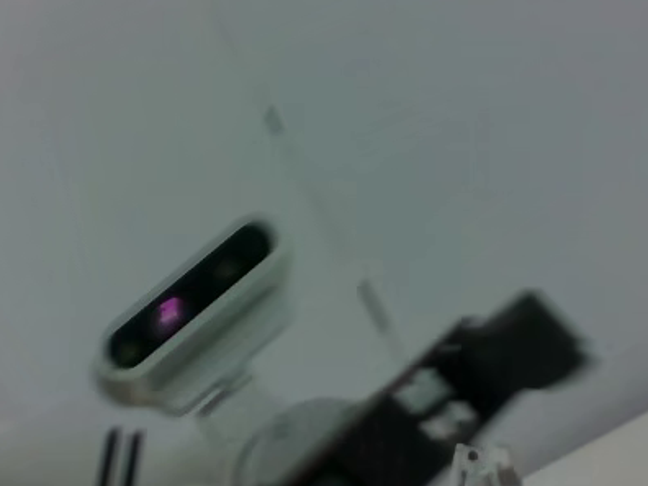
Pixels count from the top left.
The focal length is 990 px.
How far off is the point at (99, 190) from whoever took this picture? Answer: 0.746 metres from the camera.
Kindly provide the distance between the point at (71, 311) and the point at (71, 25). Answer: Roughly 0.216 metres in a straight line.
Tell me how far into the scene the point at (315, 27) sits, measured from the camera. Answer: I'd say 0.744 metres.
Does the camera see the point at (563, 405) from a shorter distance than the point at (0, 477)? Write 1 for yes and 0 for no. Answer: 0
